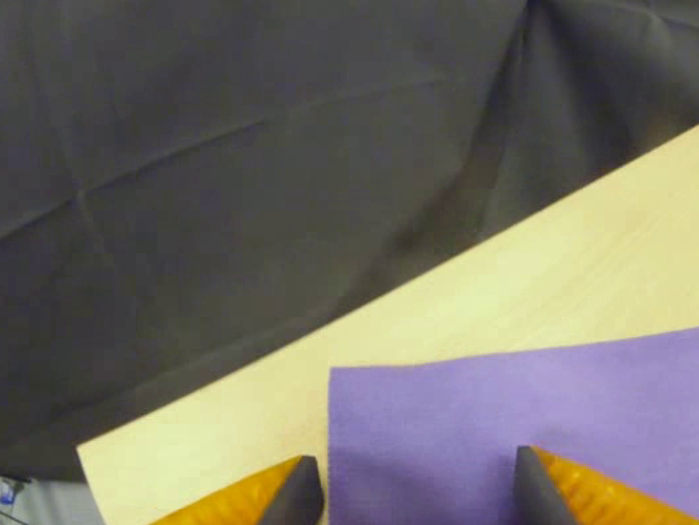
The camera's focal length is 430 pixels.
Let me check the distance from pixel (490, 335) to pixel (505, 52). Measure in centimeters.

86.1 centimeters.

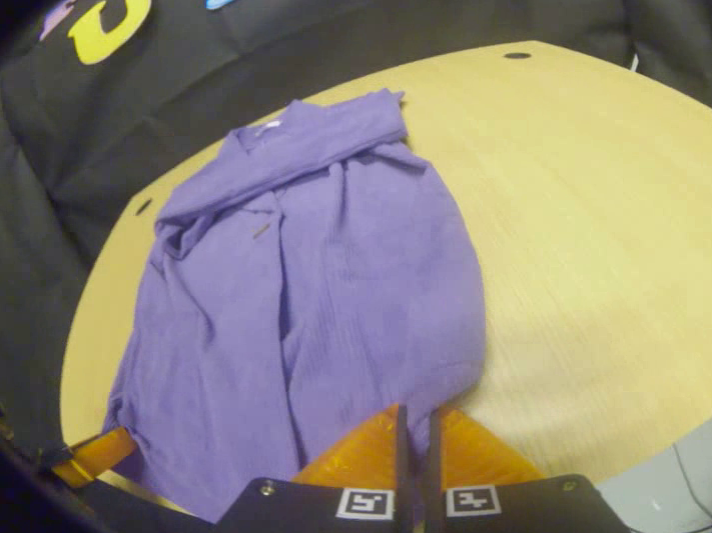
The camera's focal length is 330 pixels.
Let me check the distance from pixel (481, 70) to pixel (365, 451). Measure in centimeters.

59.9 centimeters.

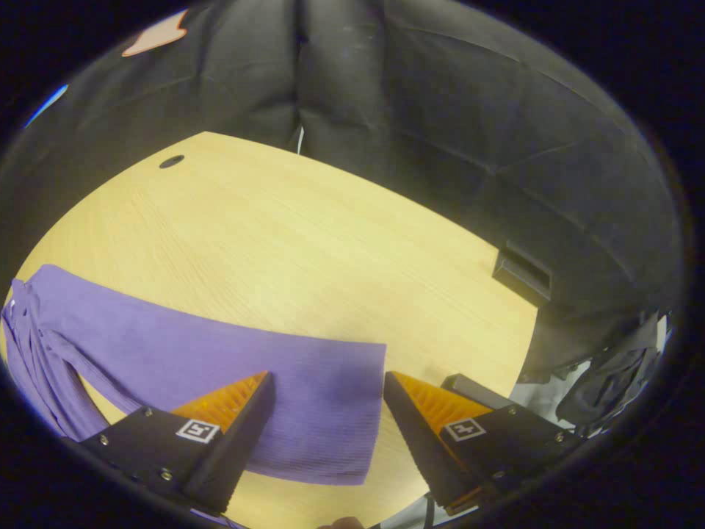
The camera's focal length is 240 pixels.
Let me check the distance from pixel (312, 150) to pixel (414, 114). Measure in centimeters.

30.3 centimeters.

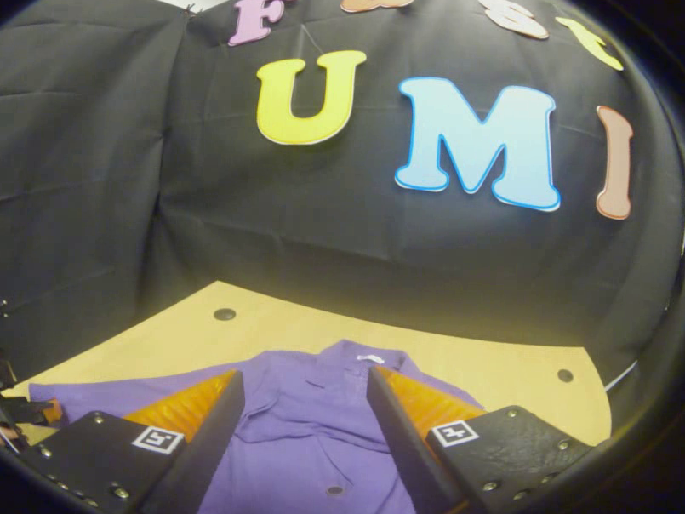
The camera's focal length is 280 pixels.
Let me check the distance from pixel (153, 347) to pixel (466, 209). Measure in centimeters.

67.9 centimeters.

